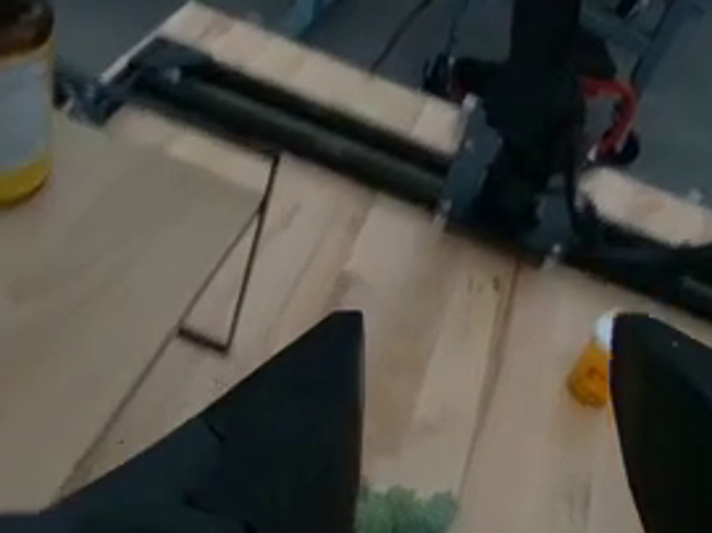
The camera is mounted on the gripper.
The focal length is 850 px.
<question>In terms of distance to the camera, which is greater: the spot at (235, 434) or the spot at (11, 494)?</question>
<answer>spot at (11, 494)</answer>
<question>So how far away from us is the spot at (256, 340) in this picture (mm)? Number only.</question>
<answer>637</answer>
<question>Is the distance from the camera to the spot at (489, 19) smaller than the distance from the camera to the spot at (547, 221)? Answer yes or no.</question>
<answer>No.</answer>
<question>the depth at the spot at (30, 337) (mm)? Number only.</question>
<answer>411</answer>
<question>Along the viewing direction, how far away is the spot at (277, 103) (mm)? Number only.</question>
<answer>836</answer>
